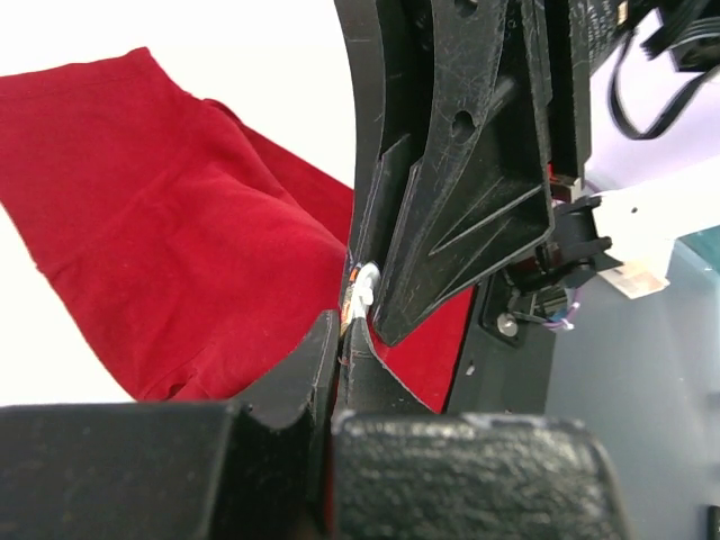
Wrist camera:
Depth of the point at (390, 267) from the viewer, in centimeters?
16 cm

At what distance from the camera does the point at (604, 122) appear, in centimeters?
70 cm

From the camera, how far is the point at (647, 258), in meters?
0.64 m

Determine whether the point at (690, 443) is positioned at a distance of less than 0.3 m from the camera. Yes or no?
no

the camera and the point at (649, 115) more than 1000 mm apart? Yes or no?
no

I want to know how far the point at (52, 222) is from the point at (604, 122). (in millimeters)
755 mm

